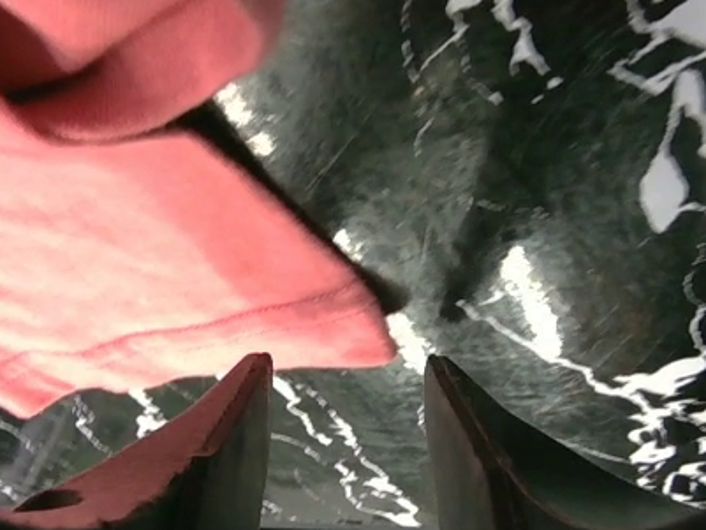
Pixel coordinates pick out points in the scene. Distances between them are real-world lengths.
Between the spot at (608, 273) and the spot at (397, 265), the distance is 4.0 cm.
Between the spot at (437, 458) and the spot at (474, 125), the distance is 6.3 cm.
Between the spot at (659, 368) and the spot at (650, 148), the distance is 6.0 cm.
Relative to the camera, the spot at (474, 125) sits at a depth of 10.8 cm.
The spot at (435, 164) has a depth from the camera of 11.6 cm.
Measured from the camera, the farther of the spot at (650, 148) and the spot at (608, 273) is the spot at (608, 273).
